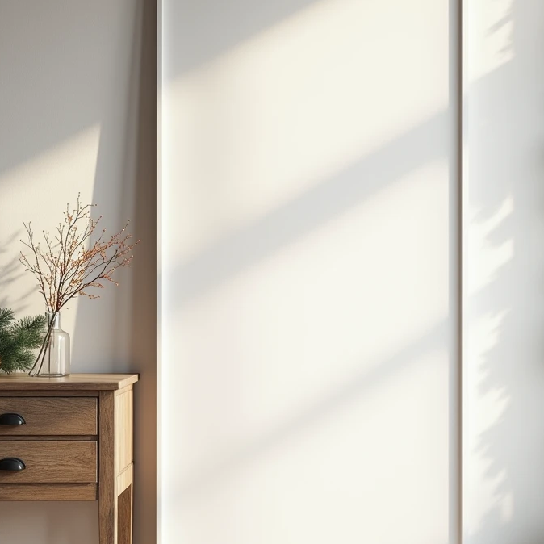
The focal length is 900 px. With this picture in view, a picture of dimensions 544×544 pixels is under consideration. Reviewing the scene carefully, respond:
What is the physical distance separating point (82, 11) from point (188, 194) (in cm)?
73

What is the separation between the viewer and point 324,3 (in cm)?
302

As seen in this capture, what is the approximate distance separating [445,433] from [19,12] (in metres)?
2.01

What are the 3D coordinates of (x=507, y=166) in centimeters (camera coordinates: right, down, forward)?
(80, -36, 303)

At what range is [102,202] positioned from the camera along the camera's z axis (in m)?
3.07

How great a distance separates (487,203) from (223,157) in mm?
903

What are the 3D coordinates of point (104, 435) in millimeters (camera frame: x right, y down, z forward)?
(-490, 479, 2622)

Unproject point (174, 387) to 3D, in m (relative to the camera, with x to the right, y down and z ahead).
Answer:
(-0.32, 0.38, 2.95)

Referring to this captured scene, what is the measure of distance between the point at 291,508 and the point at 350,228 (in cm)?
94

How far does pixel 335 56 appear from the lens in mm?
3009

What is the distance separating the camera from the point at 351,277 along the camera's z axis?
2.97m

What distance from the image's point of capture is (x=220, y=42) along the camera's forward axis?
9.91ft

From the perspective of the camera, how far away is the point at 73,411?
8.65ft

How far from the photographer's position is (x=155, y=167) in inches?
121

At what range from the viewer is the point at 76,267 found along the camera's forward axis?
9.84ft

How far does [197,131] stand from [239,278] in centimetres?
51

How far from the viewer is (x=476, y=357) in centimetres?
299

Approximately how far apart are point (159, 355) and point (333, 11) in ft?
4.19
